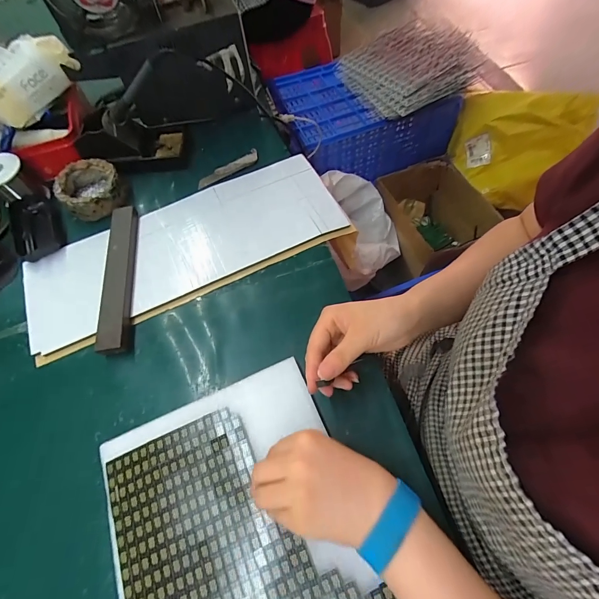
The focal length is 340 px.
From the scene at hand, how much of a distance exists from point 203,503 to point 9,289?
14.53 inches

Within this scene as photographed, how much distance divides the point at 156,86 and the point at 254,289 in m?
0.312

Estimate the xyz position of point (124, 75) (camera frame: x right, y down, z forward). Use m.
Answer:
(-0.230, -0.295, 0.448)

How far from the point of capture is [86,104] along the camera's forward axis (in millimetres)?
564

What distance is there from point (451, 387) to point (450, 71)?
110.6 cm

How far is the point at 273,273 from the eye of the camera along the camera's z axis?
1.399 ft

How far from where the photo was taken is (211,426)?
13.03 inches

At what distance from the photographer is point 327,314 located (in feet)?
1.076

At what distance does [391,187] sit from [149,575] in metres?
1.109

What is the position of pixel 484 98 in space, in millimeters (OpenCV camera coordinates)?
(585, -635, 1072)

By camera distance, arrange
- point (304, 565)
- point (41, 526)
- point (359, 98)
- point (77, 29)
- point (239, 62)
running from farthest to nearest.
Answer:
point (359, 98)
point (239, 62)
point (77, 29)
point (41, 526)
point (304, 565)

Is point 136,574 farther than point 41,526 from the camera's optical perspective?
No

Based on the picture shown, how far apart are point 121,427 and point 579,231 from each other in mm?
425

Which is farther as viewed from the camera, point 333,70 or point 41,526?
point 333,70

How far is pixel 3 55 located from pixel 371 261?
76.8 cm

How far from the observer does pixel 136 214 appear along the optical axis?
47.4 centimetres

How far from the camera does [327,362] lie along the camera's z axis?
0.294 m

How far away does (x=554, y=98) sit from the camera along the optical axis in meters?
0.981

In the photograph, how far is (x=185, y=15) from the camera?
45.4 centimetres

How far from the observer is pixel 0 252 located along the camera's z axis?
442mm

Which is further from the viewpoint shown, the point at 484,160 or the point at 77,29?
the point at 484,160

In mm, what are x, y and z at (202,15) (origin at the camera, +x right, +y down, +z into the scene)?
(-128, -375, 448)

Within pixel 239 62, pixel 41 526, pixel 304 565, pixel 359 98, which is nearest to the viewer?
pixel 304 565
